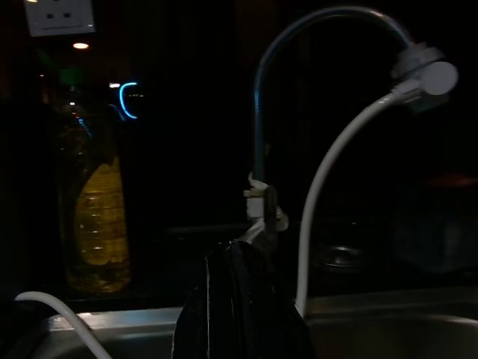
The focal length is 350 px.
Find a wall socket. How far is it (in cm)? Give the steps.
Position in the image: (51, 17)
Edges: (26, 18), (93, 13)
Span in the image = √((93 − 26)² + (18 − 13)²) = 67 px
True span ≈ 8.0 cm
Distance from the camera = focal length × true span / span in the image = 350 × 8.0 / 67 = 41.8 cm
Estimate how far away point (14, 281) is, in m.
0.397
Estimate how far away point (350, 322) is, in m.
0.386
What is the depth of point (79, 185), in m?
0.412
